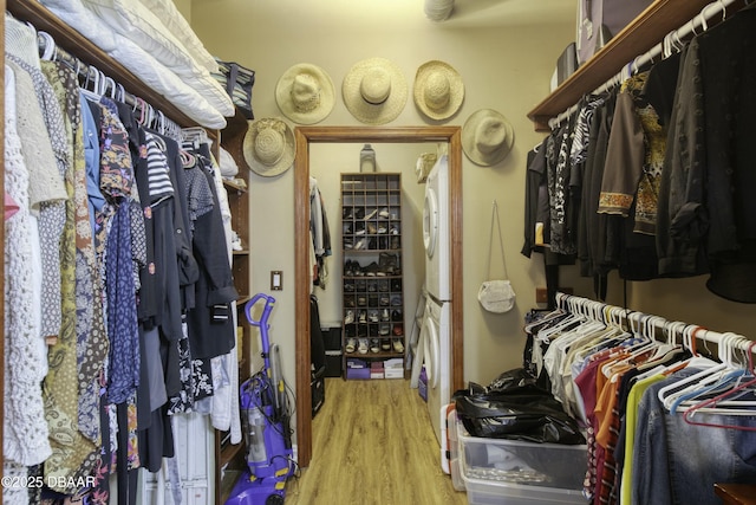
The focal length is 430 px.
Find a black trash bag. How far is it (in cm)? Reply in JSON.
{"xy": [516, 412], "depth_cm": 194.6}
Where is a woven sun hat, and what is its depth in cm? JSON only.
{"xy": [375, 90], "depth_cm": 247.6}
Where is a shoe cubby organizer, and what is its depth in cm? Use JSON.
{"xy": [372, 274], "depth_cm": 435.0}
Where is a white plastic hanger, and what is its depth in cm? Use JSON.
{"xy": [702, 375], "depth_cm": 138.1}
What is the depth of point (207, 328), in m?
1.778
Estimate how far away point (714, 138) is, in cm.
130.6
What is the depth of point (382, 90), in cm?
248.2
